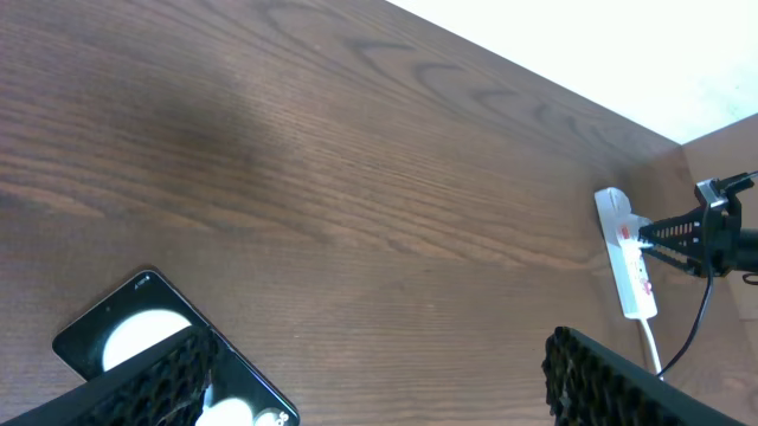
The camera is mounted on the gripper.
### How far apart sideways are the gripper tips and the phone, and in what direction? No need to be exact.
16 cm to the left

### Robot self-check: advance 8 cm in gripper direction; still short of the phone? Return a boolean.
True

